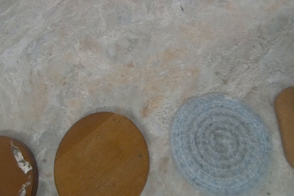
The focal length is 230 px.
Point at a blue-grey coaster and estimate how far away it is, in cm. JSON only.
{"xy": [221, 144], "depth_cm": 25.1}
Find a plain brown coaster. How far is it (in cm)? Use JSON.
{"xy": [101, 165], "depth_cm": 25.6}
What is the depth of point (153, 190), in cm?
25.1
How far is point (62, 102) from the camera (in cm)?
30.1
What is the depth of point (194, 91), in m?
0.281
